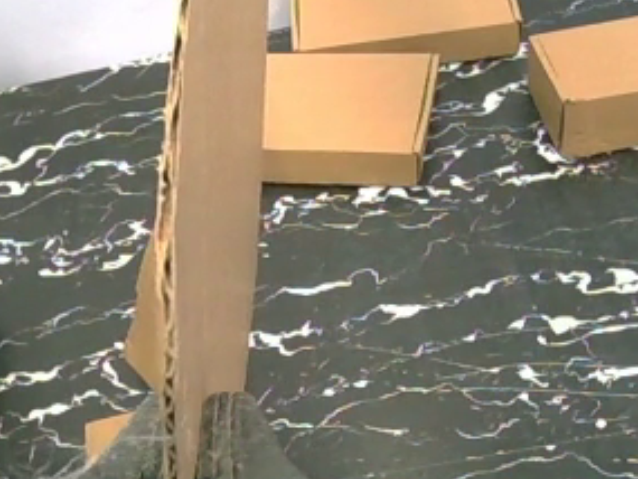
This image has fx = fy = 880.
Q: is the point at [146, 72] further away than 2 metres from cam
1. Yes 2. No
A: 2
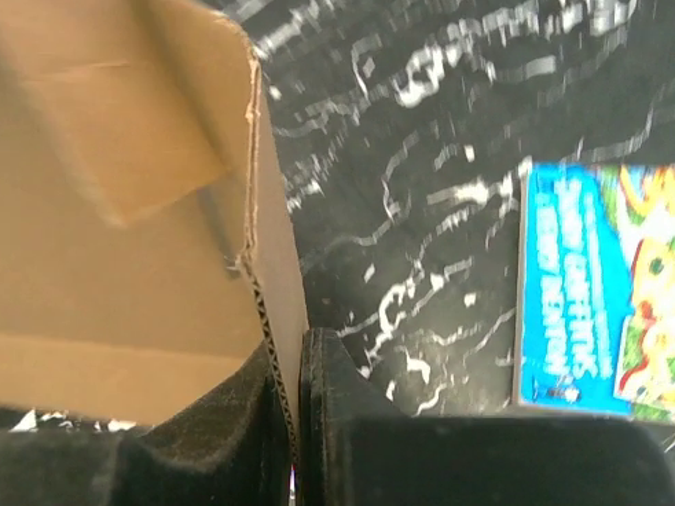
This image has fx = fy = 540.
Q: is the point at [474, 308] further away than 0.2 metres from cam
1. Yes 2. No
A: 1
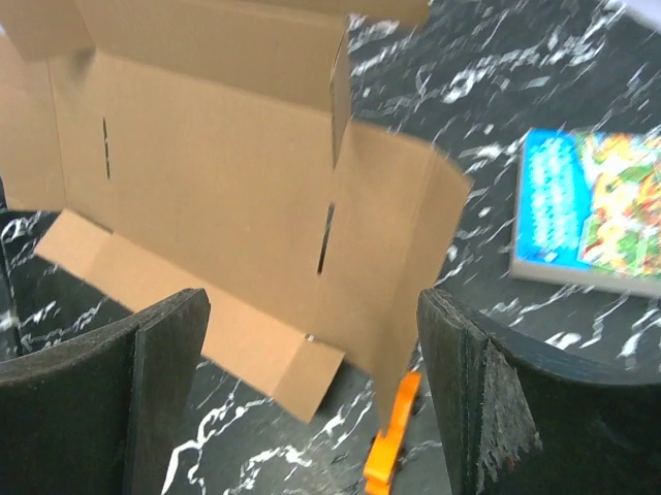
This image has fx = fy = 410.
Q: is the point at [587, 309] further away than 0.2 metres from cam
1. Yes 2. No
A: 1
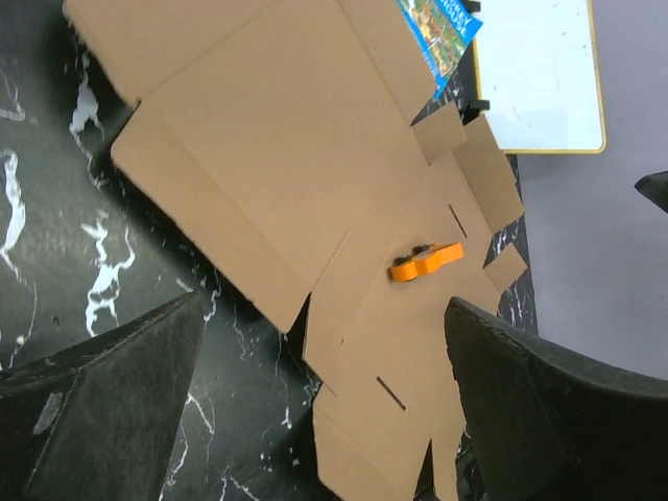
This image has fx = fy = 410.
Q: is the point at [408, 457] further away than 0.2 metres from cam
1. No 2. Yes
A: 2
